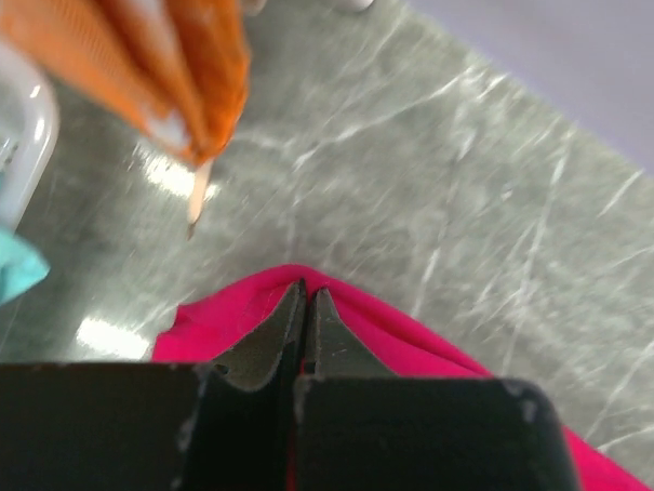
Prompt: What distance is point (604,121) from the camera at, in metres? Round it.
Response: 0.38

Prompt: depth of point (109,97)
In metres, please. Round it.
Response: 0.18

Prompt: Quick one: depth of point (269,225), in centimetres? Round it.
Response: 33

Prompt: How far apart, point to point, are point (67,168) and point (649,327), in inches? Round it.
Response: 22

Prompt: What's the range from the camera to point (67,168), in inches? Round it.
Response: 12

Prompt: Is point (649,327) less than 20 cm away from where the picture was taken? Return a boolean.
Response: False

